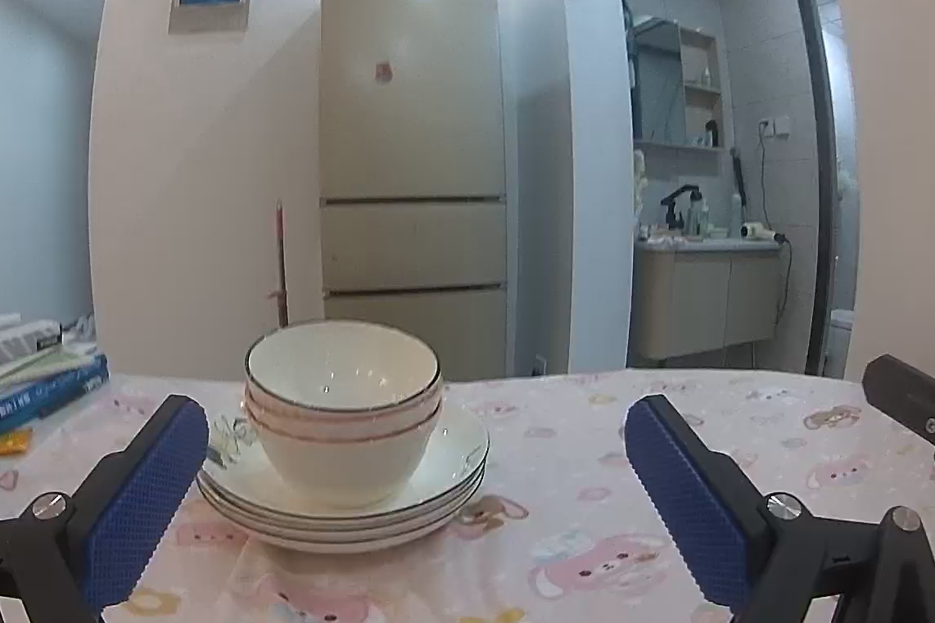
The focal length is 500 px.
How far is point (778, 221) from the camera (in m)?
1.895
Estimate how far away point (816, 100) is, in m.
1.621
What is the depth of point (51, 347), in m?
0.478
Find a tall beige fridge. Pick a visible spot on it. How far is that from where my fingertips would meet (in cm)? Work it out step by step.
Where the fingertips would meet: pixel (417, 383), depth ≈ 13.1 cm
Tall beige fridge: pixel (411, 104), depth ≈ 134.3 cm
Ahead = object depth - fingertip depth = 134.3 - 13.1 = 121.2 cm
Right of the fingertips ≈ -1.8 cm
Down from the fingertips ≈ -44.1 cm
Straight-line distance = sqrt(ahead^2 + right^2 + down^2) = sqrt(121.2^2 + (-1.8)^2 + (-44.1)^2) = 129.0 cm
